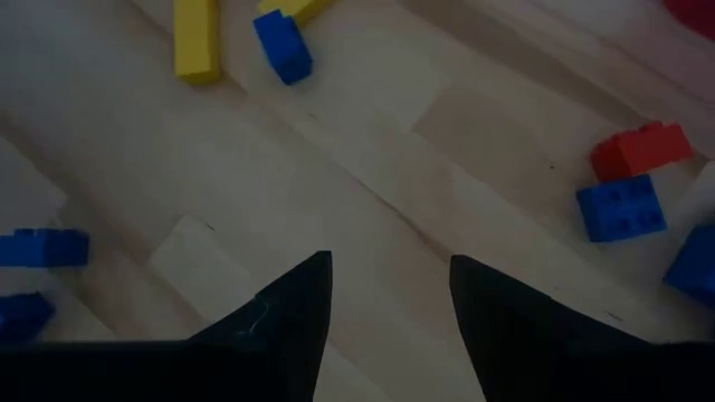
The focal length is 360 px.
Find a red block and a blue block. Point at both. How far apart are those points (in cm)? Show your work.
Red block: pixel (639, 147), depth ≈ 18.7 cm
Blue block: pixel (282, 46), depth ≈ 21.6 cm
Offset across the image ≈ 20.4 cm
Depth offset = 21.6 − 18.7 = 2.9 cm
Distance = √(offset across the image² + depth offset²) = √(20.4² + 2.9²) = 20.6 cm
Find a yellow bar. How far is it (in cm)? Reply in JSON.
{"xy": [198, 39], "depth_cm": 24.1}
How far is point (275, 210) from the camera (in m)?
0.238
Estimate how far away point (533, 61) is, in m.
0.229
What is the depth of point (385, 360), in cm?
22.0
